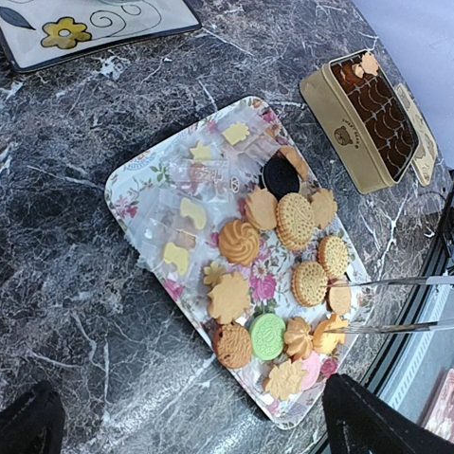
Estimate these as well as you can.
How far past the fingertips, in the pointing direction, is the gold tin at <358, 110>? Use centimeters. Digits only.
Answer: 33.3
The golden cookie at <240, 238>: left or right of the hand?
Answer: right
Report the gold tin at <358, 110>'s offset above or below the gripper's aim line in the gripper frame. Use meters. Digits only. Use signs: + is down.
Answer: -0.079
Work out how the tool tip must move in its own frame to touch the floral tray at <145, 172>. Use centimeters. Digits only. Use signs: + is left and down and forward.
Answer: 3.8, -2.2, 19.7
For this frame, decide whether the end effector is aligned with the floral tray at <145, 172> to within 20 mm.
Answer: no
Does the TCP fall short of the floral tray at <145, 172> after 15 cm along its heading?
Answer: yes
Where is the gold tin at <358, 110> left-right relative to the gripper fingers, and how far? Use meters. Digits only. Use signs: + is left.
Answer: -0.219
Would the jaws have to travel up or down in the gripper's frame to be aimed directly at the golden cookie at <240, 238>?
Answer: down
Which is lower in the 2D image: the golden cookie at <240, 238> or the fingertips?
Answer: the fingertips
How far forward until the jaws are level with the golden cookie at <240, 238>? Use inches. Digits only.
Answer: 7.4
